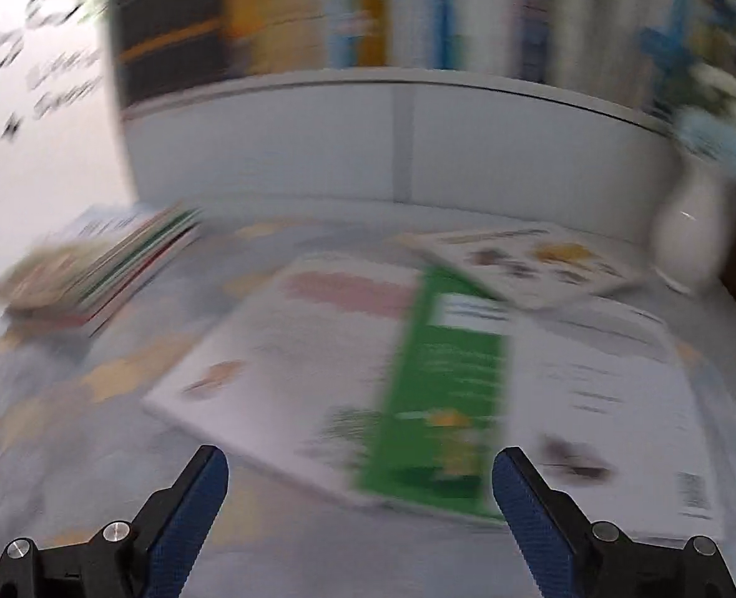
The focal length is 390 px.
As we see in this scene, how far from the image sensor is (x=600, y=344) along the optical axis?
9.99 inches

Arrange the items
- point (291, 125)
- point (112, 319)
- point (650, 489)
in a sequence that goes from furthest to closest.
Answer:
point (291, 125) > point (112, 319) > point (650, 489)

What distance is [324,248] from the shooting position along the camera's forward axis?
15.14 inches

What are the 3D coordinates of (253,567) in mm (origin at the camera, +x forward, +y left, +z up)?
(131, 49, -114)

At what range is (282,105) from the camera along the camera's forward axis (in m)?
0.47

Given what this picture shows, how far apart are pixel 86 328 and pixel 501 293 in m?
0.35

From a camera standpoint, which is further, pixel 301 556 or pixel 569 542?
pixel 301 556

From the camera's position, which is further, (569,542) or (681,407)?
(681,407)

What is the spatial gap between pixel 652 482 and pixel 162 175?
71.1cm

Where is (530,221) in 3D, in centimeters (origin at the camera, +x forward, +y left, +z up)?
(45.2, -20.5, 10.2)

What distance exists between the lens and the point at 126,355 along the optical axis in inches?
9.74

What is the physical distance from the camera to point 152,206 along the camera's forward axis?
0.59 metres

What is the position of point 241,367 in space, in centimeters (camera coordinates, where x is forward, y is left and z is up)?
(23.8, 8.2, -4.3)

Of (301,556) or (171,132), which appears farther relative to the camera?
(171,132)

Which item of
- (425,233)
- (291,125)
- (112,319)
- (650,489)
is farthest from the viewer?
(291,125)

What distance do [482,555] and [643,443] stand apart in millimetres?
125

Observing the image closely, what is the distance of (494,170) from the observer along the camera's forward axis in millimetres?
463

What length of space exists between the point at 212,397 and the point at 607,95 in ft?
1.86

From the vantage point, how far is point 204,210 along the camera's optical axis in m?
0.53

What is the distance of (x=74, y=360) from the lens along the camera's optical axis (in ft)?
0.79

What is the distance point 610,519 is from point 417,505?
0.329ft

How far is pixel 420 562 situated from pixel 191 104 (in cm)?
60.6

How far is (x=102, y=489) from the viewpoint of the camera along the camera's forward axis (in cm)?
15.4
